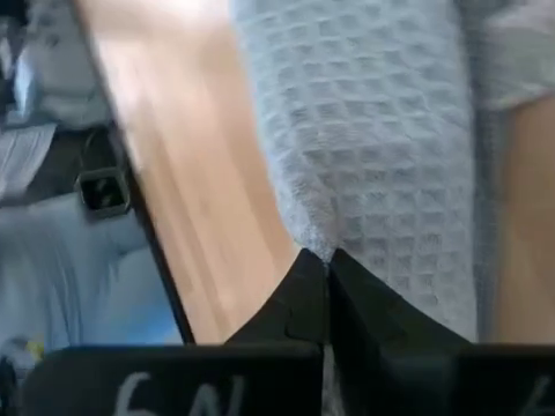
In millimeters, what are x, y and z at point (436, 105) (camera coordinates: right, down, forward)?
(47, -30, 109)

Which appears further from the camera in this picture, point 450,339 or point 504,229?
point 504,229

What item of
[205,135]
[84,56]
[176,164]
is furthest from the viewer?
[84,56]

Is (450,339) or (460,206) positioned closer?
(450,339)

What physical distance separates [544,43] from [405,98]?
0.04 metres

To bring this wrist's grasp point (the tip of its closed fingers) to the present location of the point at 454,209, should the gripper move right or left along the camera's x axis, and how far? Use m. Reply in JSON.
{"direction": "right", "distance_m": 0.038}

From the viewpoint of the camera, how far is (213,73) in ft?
0.79

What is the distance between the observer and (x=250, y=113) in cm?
22.0

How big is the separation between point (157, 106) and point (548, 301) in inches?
12.09

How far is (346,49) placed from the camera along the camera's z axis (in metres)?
0.11

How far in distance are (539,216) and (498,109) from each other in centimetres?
3.5

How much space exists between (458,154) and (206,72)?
18.7cm

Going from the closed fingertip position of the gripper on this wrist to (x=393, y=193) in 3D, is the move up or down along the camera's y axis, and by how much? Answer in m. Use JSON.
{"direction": "up", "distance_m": 0.023}

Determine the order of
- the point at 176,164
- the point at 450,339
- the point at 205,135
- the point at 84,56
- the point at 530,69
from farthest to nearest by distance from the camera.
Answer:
the point at 84,56, the point at 176,164, the point at 205,135, the point at 530,69, the point at 450,339

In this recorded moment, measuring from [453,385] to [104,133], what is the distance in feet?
1.54

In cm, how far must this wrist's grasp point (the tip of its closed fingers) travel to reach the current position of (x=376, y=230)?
1.8

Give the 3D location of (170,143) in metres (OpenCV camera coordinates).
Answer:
(-0.090, -0.054, 0.321)

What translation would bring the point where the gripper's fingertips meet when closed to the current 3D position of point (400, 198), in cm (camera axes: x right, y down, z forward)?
(2.1, -2.2, 0.1)

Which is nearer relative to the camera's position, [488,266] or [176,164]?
[488,266]

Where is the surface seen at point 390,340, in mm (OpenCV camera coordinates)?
(18, 21, 59)

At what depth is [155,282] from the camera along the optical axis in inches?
17.03

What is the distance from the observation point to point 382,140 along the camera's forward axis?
4.28 inches

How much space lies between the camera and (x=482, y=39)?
0.363 ft

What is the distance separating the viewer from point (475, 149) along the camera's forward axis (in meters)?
0.12

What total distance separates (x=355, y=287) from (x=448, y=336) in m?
0.02

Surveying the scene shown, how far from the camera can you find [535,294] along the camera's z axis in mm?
114

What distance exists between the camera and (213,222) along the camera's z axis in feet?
0.95
